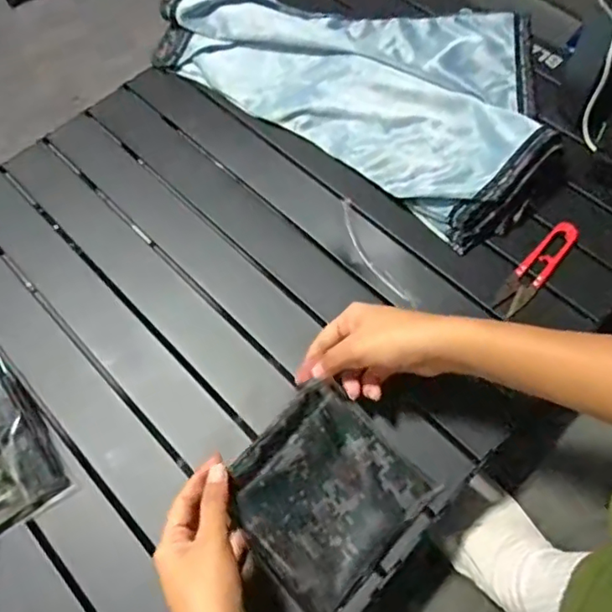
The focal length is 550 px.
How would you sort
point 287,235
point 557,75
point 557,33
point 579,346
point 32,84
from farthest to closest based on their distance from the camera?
point 32,84, point 557,33, point 557,75, point 287,235, point 579,346

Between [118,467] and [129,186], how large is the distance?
302mm

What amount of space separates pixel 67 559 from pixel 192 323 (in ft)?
0.715

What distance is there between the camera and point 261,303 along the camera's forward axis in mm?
538

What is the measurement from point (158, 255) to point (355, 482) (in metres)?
0.301

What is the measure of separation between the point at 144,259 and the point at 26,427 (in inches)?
7.47

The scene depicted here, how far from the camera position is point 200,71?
0.666m

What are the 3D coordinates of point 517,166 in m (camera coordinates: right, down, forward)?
(0.204, -0.135, 0.522)

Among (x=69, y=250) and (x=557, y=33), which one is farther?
(x=557, y=33)

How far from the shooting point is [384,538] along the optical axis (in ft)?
1.423

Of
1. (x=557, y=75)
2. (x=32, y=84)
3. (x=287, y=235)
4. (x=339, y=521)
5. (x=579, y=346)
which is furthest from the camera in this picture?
(x=32, y=84)

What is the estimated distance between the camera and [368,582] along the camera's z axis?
0.427 m

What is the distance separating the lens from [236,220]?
57.9 centimetres

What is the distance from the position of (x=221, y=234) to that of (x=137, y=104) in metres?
0.221

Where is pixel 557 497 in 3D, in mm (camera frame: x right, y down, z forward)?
(229, 174, 501)

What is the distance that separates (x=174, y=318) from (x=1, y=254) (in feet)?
0.685

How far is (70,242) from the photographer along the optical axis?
0.585m

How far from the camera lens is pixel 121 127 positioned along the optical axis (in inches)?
25.49

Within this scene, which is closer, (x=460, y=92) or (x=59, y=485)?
(x=59, y=485)

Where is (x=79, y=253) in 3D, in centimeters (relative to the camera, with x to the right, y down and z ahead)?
(-23.6, -5.5, 57.9)

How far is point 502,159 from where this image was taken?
0.532 metres

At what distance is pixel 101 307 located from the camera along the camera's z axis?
0.550 m
